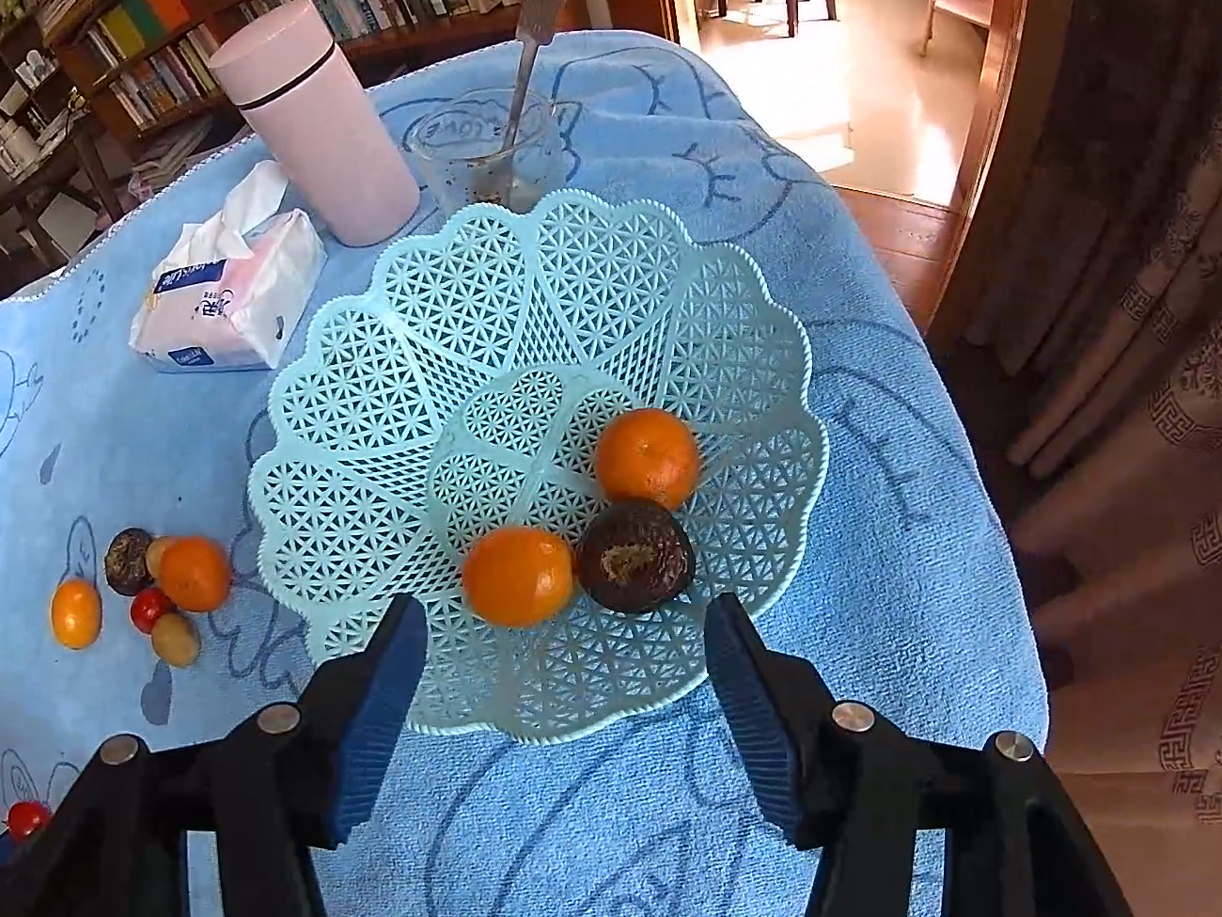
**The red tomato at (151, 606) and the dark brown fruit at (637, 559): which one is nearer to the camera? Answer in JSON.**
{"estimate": "dark brown fruit"}

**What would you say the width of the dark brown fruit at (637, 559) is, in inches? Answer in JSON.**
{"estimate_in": 1.6}

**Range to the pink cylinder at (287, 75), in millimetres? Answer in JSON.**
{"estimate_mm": 215}

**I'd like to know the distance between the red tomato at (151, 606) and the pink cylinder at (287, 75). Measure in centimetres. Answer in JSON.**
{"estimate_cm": 27.9}

